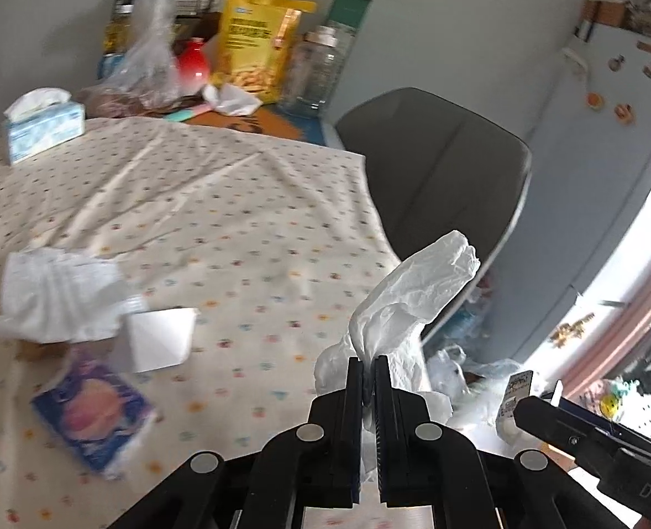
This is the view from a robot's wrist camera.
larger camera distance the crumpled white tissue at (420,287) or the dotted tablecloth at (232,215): The dotted tablecloth.
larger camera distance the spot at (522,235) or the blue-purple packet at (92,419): The spot at (522,235).
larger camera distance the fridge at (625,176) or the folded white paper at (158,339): The fridge.
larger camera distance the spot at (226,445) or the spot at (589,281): The spot at (589,281).
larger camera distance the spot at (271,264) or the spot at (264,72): The spot at (264,72).
